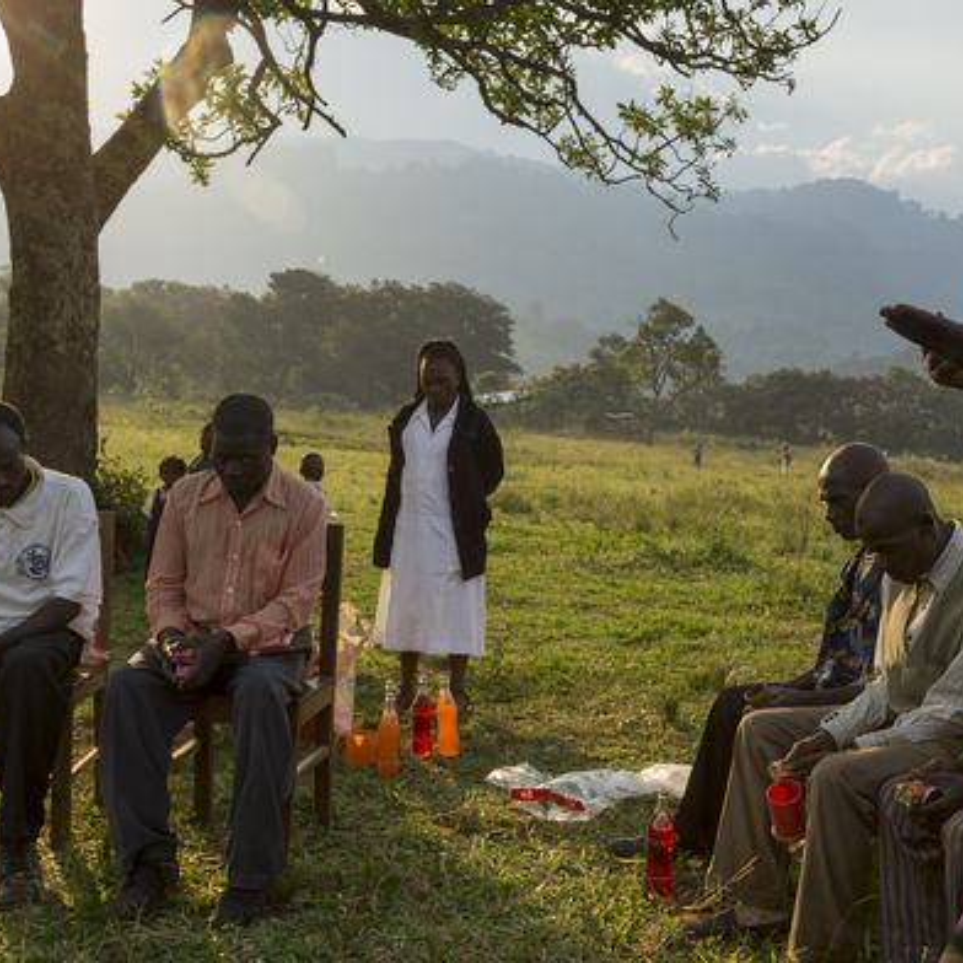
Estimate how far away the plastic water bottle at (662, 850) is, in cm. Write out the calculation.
Edges: (663, 801), (658, 898)
True size ≈ 33.0 cm
Size in pixels = √((663 − 658)² + (898 − 801)²) = 97 px
Focal length ≈ 1360 px
Depth = focal length × true size ÷ size in pixels = 1360 × 33.0 ÷ 97 = 462.7 cm
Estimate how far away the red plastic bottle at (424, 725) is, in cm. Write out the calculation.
Edges: (425, 691), (422, 759)
True size ≈ 31.3 cm
Size in pixels = √((425 − 422)² + (759 − 691)²) = 68 px
Depth = focal length × true size ÷ size in pixels = 1360 × 31.3 ÷ 68 = 626.0 cm
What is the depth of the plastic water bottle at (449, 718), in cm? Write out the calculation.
Edges: (447, 687), (448, 758)
True size ≈ 32.9 cm
Size in pixels = √((448 − 447)² + (758 − 687)²) = 71 px
Depth = focal length × true size ÷ size in pixels = 1360 × 32.9 ÷ 71 = 630.2 cm
